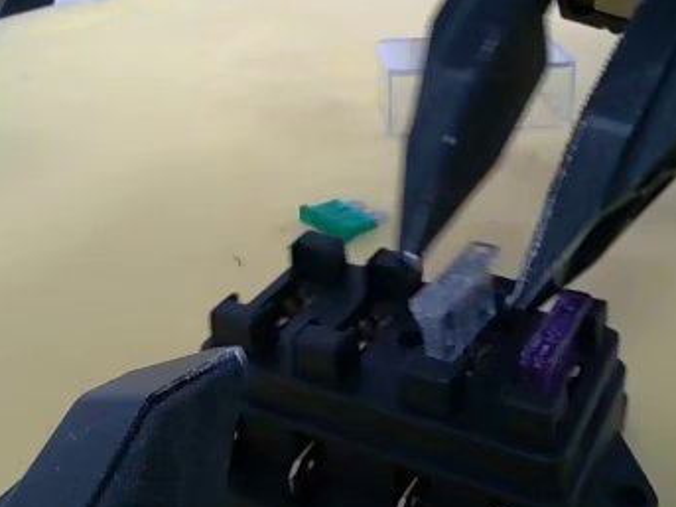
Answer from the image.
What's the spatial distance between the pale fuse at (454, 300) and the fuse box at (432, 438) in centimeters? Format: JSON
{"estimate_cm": 2.2}
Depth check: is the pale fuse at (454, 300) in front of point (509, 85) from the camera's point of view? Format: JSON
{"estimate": true}
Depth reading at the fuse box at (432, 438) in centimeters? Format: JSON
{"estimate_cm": 11.5}
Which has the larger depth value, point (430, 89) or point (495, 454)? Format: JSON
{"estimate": "point (430, 89)"}
